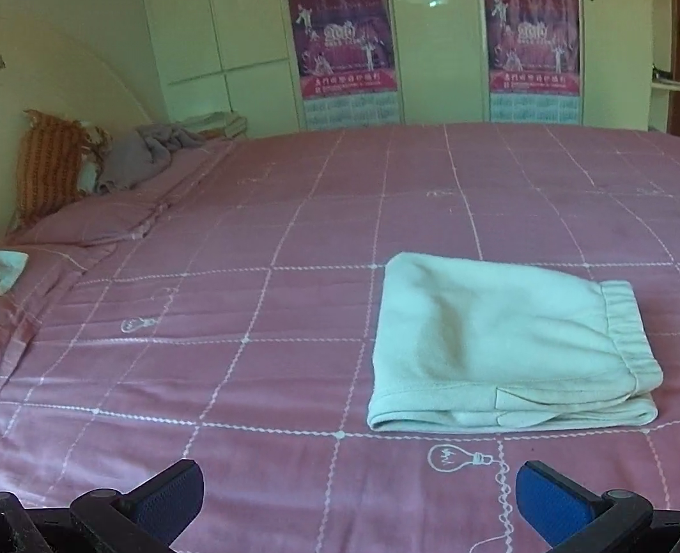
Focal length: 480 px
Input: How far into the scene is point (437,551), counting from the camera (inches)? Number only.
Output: 12.2
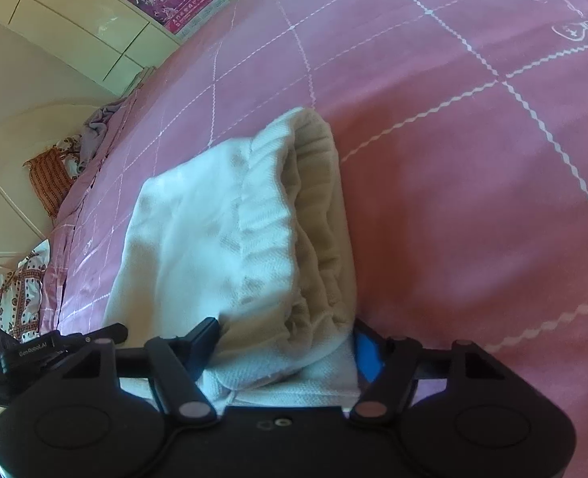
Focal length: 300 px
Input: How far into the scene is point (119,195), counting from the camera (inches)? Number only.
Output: 21.2
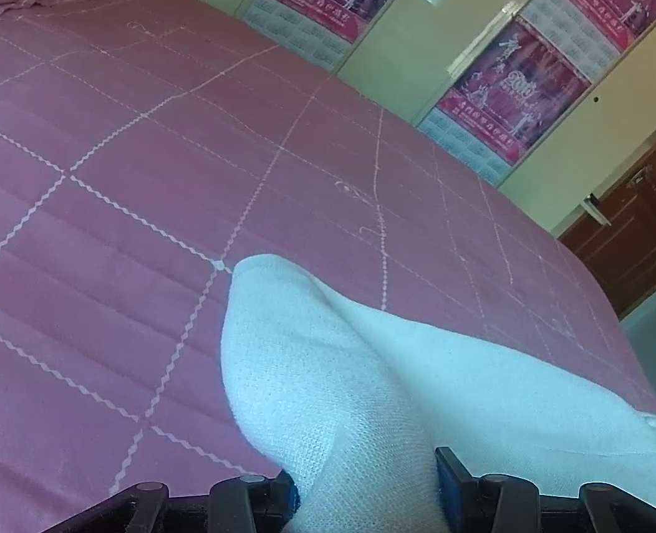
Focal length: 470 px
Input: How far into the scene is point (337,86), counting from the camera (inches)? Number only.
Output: 40.6
